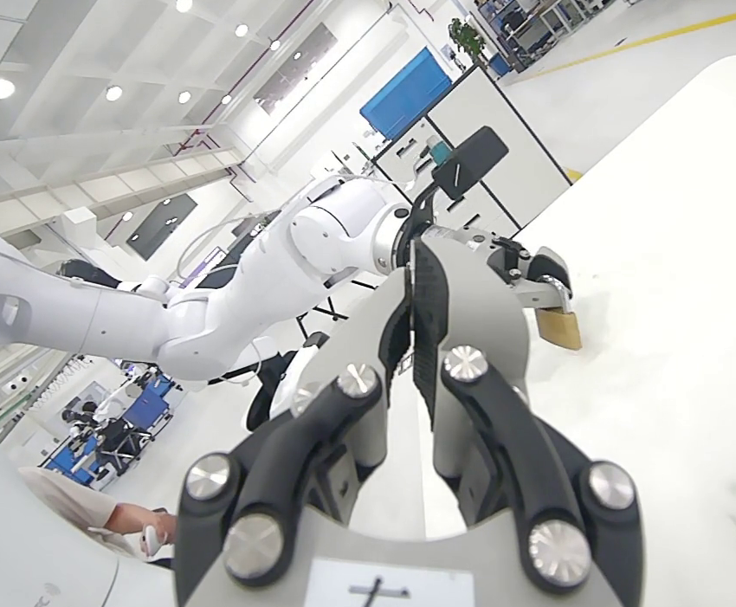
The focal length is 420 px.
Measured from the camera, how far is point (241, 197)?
763.1cm

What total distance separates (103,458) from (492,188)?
5.626 m

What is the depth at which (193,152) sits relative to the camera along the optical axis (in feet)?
23.988

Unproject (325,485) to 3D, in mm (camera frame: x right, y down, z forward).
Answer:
(-8, 36, 85)

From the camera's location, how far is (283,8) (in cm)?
611.8

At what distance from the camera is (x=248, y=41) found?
6.259m

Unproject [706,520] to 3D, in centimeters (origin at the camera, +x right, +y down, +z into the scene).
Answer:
(17.9, 11.5, 21.0)

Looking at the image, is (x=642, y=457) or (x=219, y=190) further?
(x=219, y=190)

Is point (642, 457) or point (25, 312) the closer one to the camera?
point (642, 457)

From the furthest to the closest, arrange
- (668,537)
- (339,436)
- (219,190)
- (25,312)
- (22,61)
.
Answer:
(219,190) → (22,61) → (25,312) → (668,537) → (339,436)

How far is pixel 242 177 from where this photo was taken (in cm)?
759.2

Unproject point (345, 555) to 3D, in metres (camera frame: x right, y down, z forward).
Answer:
(-0.003, 0.039, 0.066)

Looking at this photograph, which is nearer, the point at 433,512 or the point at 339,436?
the point at 339,436

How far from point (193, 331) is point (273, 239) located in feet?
0.578

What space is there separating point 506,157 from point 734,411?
6.785 ft

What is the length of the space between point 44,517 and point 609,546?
0.468 metres

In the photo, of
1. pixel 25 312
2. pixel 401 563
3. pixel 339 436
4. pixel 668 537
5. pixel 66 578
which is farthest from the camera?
pixel 25 312

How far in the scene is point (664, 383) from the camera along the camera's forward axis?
28.3 centimetres

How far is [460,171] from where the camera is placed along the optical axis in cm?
188.5

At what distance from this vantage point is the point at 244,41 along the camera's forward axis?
245.31 inches

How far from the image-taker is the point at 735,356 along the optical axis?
0.251 meters

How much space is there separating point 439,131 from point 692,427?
82.36 inches

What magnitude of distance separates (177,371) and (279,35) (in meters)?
7.387
